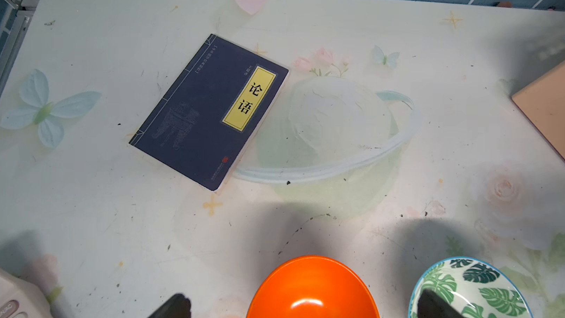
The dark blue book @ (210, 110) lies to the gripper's left.
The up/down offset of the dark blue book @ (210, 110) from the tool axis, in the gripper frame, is 0.1cm up.
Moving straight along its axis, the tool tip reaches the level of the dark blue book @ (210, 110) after 23.7cm.
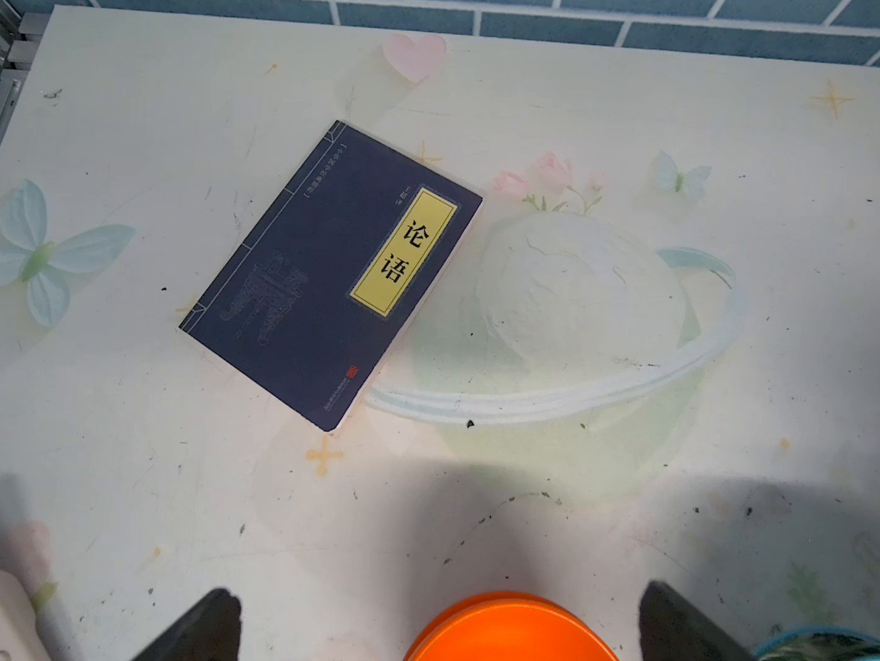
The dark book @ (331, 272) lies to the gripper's left.
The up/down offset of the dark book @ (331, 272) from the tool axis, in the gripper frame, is 0.5cm up.
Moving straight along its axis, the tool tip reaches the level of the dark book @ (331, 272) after 21.2cm.
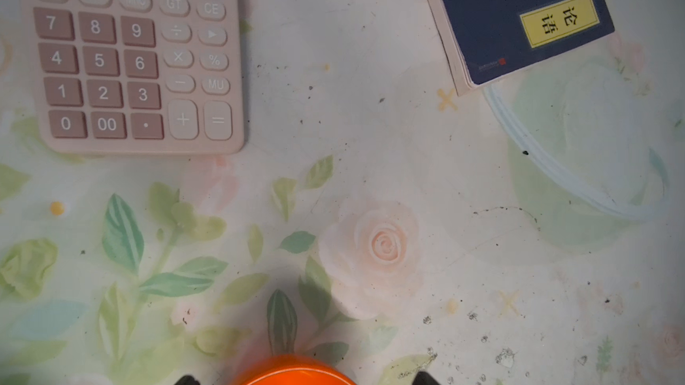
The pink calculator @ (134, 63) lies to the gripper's left.
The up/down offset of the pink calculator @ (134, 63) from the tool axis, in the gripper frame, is 9.6cm up.
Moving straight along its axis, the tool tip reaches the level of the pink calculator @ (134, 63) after 11.7cm.
